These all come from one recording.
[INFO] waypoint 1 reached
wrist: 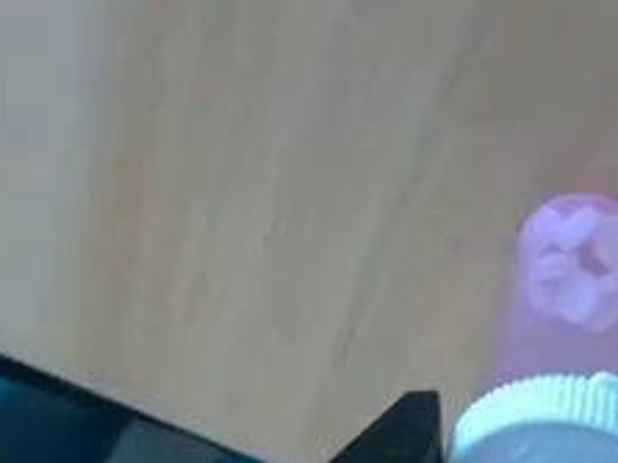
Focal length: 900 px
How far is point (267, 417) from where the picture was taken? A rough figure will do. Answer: 7 in
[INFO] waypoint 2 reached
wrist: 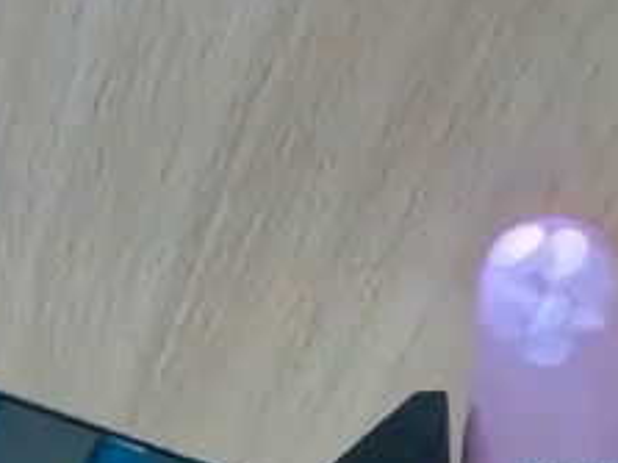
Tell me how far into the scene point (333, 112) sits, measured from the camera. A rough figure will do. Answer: 5 in
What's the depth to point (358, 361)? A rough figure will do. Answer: 6 in
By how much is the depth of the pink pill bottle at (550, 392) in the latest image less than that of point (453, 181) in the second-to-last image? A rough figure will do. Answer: 2 in
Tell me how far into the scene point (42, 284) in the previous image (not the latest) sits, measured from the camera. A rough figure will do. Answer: 7 in
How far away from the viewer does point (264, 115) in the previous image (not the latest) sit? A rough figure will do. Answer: 6 in
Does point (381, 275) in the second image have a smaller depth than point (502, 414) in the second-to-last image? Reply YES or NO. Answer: NO
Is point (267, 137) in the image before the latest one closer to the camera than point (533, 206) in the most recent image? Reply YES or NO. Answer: NO
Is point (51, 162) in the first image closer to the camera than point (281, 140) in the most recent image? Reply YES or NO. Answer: NO
